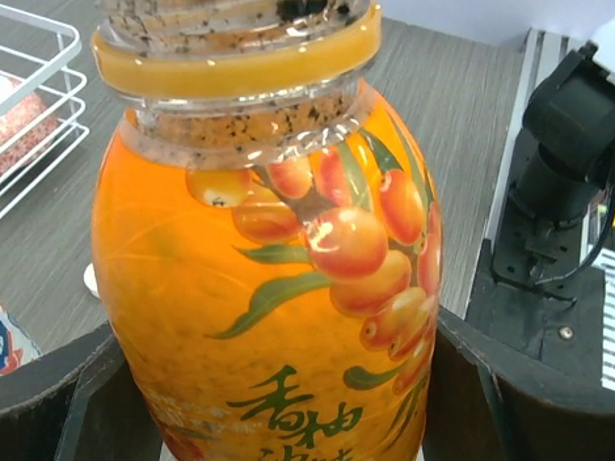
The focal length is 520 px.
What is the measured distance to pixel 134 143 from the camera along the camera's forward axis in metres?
0.078

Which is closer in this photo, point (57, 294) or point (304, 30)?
point (304, 30)

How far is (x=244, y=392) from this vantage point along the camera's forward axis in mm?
81

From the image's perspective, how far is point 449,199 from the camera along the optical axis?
1.587ft

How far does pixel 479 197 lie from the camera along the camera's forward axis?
48.8 cm

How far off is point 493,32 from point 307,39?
70.5 cm

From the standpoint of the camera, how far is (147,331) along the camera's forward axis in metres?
0.081

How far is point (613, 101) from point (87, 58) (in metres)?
0.522

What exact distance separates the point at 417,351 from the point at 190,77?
0.060 m

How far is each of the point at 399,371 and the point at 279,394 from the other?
0.022m

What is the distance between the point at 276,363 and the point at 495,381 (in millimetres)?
36

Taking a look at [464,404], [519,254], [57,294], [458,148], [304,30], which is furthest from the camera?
[458,148]

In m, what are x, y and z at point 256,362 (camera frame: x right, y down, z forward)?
(-0.008, 0.020, 0.077)

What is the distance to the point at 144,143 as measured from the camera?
0.077m

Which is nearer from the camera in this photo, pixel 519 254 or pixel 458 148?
pixel 519 254

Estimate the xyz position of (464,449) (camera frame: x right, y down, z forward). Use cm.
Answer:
(2.8, 4.0, 9.2)

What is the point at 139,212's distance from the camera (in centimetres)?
7.6

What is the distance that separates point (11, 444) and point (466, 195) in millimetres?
469

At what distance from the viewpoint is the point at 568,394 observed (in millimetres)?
74

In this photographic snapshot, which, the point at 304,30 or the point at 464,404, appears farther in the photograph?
the point at 464,404

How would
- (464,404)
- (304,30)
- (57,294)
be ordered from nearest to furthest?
(304,30) < (464,404) < (57,294)

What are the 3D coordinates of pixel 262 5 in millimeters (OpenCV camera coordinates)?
(-5, -27, 63)

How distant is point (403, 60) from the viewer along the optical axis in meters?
0.617
